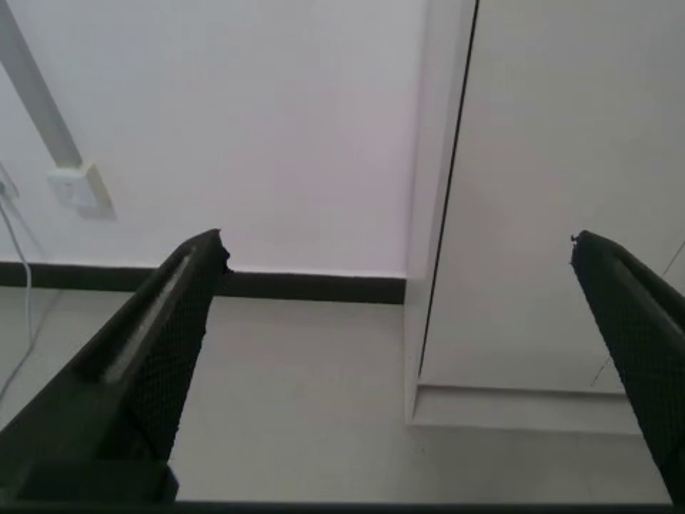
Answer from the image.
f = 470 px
[INFO] nearer of the surface at (331,303) and the surface at (481,306): surface at (481,306)
[INFO] the surface at (266,466) depth (millimeters): 584
[INFO] the surface at (260,224) camera range (millimeters): 670
[INFO] straight-line distance the surface at (4,53) to the surface at (23,200) (millimeters): 219
[INFO] the surface at (308,130) depth estimate (millimeters): 569
[INFO] depth of the surface at (23,200) (millimeters): 670
[INFO] depth at the surface at (4,53) (millimeters): 526
